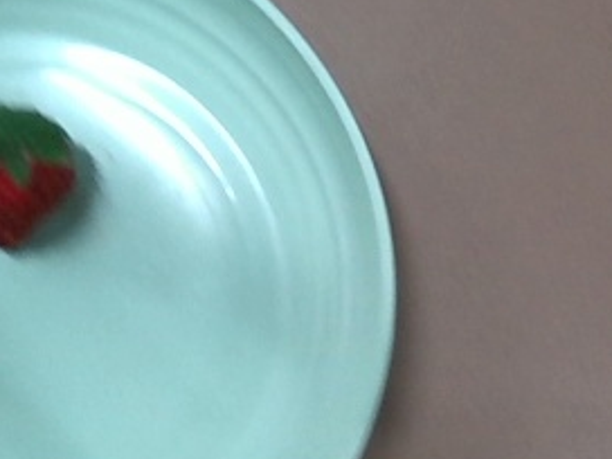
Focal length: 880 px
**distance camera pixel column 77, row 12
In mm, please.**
Approximately 254 millimeters.

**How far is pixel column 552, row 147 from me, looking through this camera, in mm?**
252 millimeters or so.

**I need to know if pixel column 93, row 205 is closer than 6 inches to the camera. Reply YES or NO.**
NO

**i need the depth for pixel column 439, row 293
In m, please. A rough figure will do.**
Looks like 0.25 meters.

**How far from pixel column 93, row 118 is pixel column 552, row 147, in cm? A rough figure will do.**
About 13 centimeters apart.

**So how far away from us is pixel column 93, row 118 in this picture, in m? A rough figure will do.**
The camera is 0.26 meters from pixel column 93, row 118.

